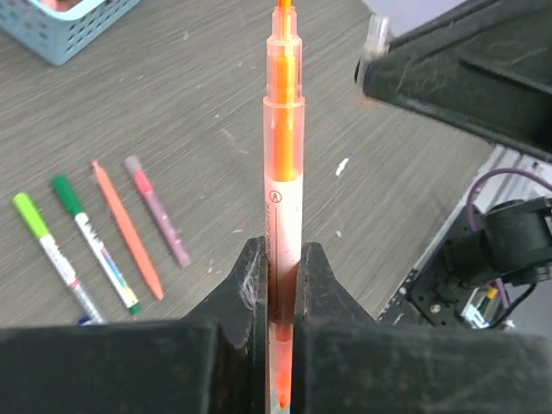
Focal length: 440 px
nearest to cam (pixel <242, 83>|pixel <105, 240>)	pixel <105, 240>
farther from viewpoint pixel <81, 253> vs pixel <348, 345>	pixel <81, 253>
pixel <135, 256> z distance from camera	15.5 inches
